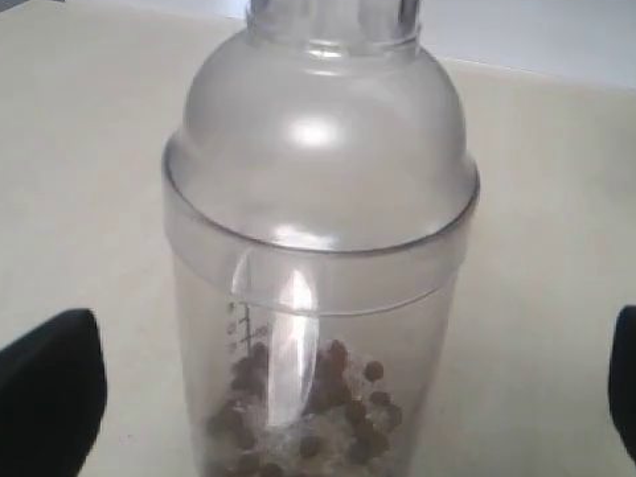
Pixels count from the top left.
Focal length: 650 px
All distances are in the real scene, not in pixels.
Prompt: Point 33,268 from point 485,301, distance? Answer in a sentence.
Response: The real-world distance between point 33,268 and point 485,301 is approximately 24.3 centimeters.

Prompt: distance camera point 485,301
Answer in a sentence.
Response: Looking through the camera, point 485,301 is about 36.2 centimeters away.

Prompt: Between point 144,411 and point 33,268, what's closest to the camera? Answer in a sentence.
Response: Of the two, point 144,411 and point 33,268, the one nearest the camera is point 144,411.

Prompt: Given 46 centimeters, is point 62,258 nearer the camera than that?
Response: Yep.

